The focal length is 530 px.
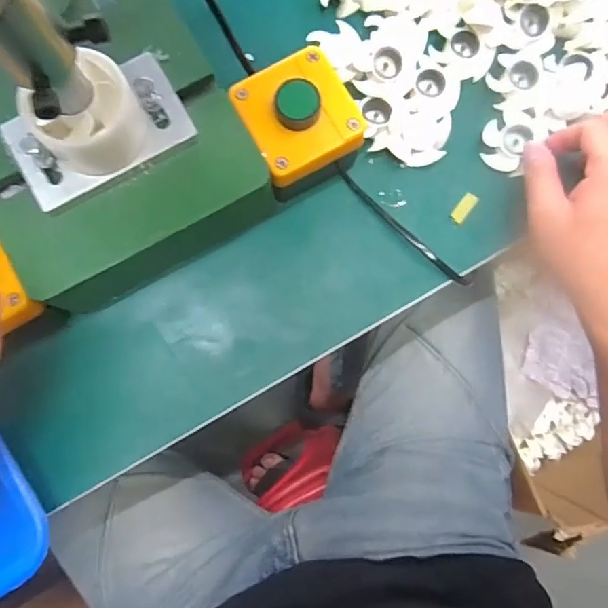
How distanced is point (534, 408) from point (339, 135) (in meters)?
0.777

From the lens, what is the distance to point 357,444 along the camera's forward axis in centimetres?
55.4

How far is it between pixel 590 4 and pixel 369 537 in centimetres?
45.3

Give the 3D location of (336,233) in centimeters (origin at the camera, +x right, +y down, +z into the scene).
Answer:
(2.3, -5.1, 37.9)

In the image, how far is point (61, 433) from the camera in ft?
1.170

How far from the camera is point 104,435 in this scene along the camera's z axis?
36.1cm

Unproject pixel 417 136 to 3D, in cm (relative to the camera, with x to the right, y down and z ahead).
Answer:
(7.9, -11.7, 36.9)

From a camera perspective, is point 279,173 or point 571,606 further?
point 571,606

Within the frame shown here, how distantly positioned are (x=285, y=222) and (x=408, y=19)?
174 millimetres

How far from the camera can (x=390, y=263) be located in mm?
376

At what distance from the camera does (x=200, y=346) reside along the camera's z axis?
36.6 cm

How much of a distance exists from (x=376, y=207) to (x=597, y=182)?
139 millimetres

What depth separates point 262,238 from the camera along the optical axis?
1.219 feet

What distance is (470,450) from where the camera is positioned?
506 mm

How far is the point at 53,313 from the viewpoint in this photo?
0.357m

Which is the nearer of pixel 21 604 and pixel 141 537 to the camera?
pixel 141 537

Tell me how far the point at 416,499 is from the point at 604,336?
9.14 inches

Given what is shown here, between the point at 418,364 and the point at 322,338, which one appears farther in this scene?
the point at 418,364

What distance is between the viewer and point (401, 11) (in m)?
0.385

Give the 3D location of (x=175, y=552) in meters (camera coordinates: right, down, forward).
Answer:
(-0.124, 0.239, 0.509)

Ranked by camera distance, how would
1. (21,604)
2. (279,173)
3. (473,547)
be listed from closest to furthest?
(279,173) < (473,547) < (21,604)

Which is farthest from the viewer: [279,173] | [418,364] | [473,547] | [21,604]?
[21,604]

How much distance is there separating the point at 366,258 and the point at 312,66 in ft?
0.431
